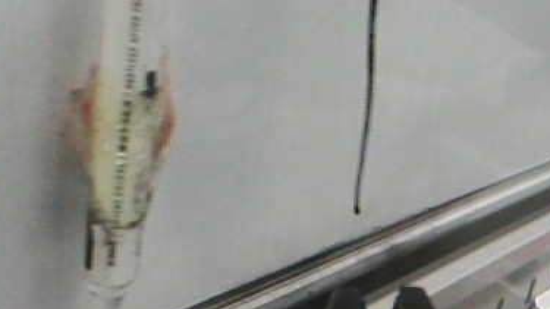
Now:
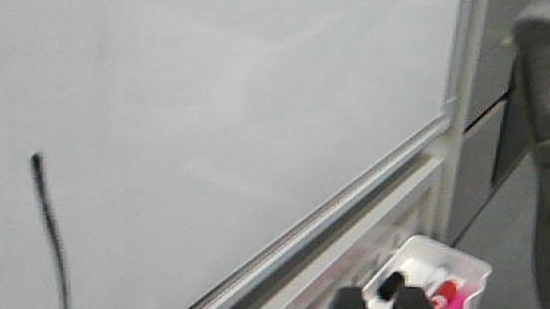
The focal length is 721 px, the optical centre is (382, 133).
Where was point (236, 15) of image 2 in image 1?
out of view
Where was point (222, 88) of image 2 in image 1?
out of view
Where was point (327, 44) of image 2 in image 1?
out of view
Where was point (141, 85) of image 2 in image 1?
out of view
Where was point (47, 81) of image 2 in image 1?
out of view
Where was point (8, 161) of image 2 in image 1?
out of view
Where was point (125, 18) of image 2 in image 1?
out of view
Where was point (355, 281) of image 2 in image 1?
out of view
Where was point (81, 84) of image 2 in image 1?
out of view
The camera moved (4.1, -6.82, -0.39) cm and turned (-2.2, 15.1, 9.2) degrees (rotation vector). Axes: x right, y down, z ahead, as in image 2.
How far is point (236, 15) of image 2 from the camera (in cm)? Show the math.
In image 1: out of view, so can't triangulate
Estimated depth ≈ 34.0 cm
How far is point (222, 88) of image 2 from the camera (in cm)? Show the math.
In image 1: out of view, so can't triangulate
Estimated depth ≈ 34.5 cm
